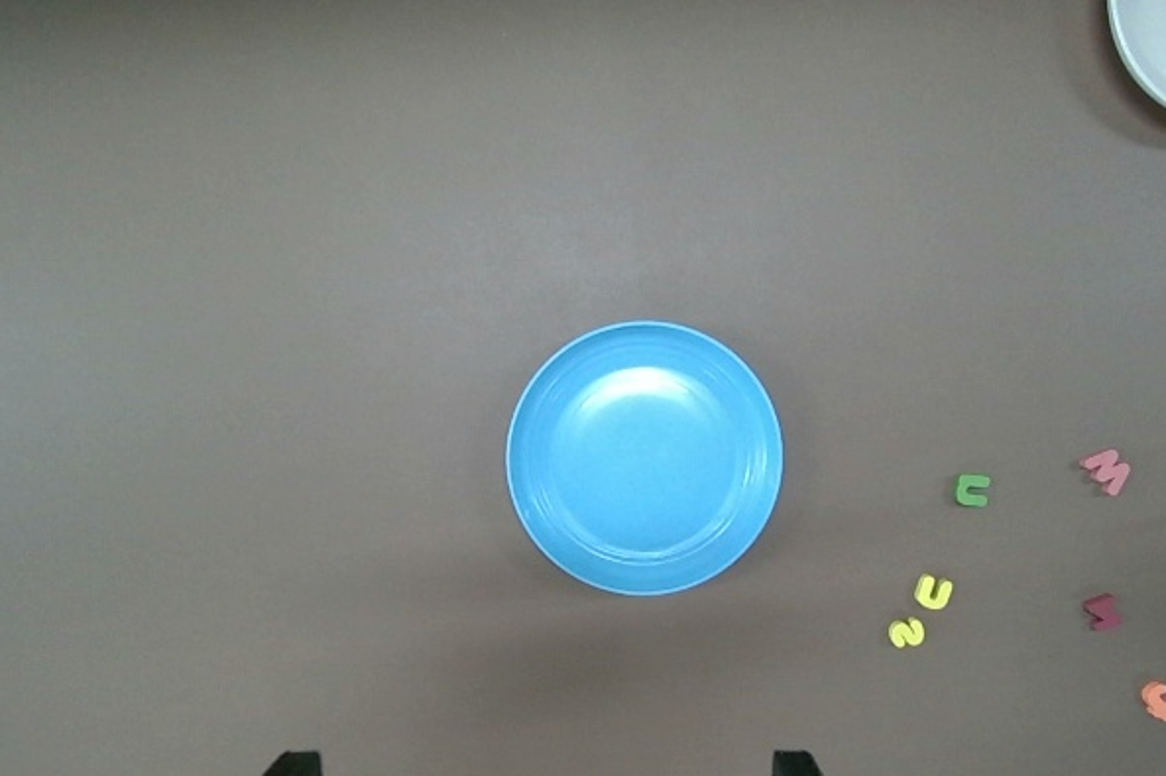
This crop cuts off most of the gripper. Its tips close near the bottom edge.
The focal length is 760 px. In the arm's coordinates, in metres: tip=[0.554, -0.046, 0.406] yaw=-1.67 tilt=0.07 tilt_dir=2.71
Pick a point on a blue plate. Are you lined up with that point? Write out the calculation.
Blue plate: pixel (641, 458)
Where the gripper would land: (596, 480)
Gap right in the picture ≈ 0.034 m
Gap up in the picture ≈ 0.015 m
Picture right, in the arm's axes = (cos(yaw), sin(yaw)) = (cos(-1.67), sin(-1.67)) = (-0.099, -0.995)
Picture up, in the arm's axes = (-sin(yaw), cos(yaw)) = (0.995, -0.099)
Move = gap right × picture right + gap up × picture up = 0.034 × (-0.099, -0.995) + 0.015 × (0.995, -0.099) = (0.012, -0.035) m
Target = tip + move = (0.554, -0.046) + (0.012, -0.035) = (0.566, -0.081) m
Length of the move = √(0.012² + (-0.035)²) = 0.037 m
Lined up (within 0.02 m)? 0.037 ≥ 0.02, so no
